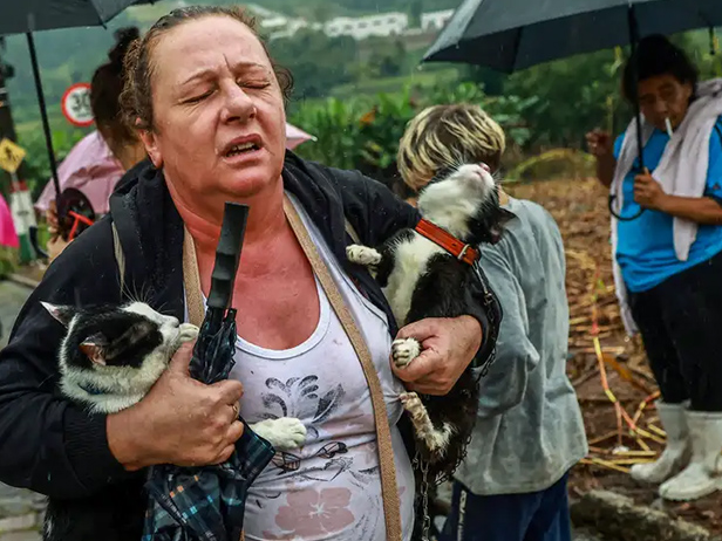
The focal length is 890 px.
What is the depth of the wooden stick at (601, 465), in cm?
546.9
